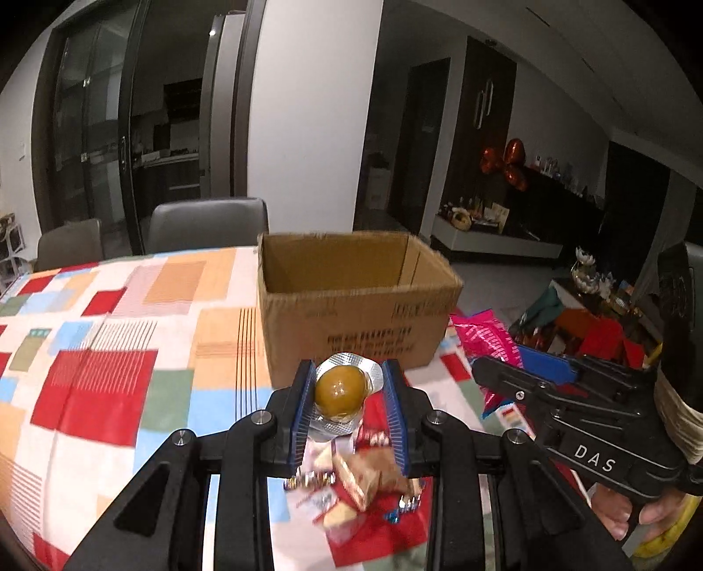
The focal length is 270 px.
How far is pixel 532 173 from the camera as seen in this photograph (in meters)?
2.190

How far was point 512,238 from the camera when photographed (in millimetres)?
2349

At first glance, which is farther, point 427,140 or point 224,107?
point 427,140

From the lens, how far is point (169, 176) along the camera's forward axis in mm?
2518

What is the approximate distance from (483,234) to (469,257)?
372mm

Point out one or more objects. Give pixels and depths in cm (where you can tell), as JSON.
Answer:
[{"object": "amber jelly dome", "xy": [341, 389], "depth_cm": 10.5}, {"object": "open cardboard box", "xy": [352, 303], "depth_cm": 26.8}, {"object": "colourful patchwork cloth", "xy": [110, 352]}, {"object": "pink packet", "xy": [483, 336], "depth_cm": 15.3}]

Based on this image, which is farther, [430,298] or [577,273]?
[577,273]

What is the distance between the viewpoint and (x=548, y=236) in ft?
8.842

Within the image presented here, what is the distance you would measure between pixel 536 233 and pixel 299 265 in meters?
3.354

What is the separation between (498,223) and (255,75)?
2.373 meters

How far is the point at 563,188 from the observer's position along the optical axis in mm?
2365

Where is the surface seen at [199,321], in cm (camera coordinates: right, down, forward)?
(-25.4, 3.9, 41.0)

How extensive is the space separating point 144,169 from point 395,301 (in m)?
3.616

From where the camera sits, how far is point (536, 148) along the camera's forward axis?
2.152 meters

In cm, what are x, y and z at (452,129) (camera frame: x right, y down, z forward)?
(97.3, -157.5, 202.4)

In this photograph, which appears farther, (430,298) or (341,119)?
(341,119)

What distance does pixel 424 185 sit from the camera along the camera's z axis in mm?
2693

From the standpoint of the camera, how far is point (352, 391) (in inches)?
4.16
